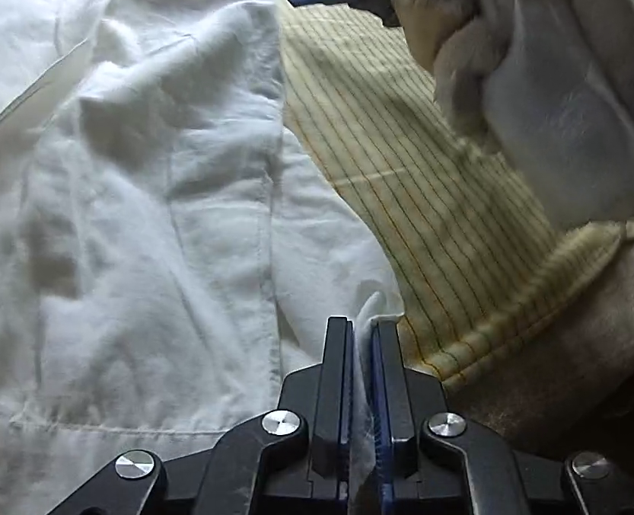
Question: Estimate depth: the point at <272, 333>. Reply in plain English.
Answer: 146 mm.

Question: When you look at this photo, can you tell me which of the two, the point at <43, 133> or the point at <131, 415>, is positioned farther away from the camera that took it? Reply in plain English.
Answer: I think the point at <43, 133>.

Question: quick q: the point at <192, 332> farther from cam than the point at <269, 196>?
Answer: no

Question: In this picture, how far from the camera is the point at <76, 17>? Reply in plain English.
Answer: 218 mm.

Question: From the camera, how far is the point at <243, 262>? Reply in plain English.
Answer: About 158 mm.

Question: How far is the point at <43, 133> from the point at <192, 332>? Reply in plain English.
Answer: Looks like 102 mm.

Question: What distance is there between the point at <272, 333> and the point at <76, 17>? Reply in plain English.
Answer: roughly 216 mm

